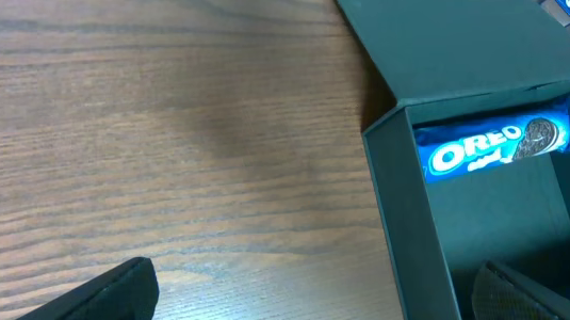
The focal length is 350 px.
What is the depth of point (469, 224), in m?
0.33
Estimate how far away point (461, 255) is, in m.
0.32
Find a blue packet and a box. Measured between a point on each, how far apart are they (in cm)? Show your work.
Blue packet: pixel (465, 147), depth ≈ 28.7 cm
Box: pixel (472, 52), depth ≈ 28.7 cm
Difference in the image plane ≈ 7.9 cm
Depth difference = 28.7 − 28.7 = 0.0 cm
Straight-line distance = √(difference in the image plane² + depth difference²) = √(7.9² + 0.0²) = 7.9 cm
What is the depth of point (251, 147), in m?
0.30
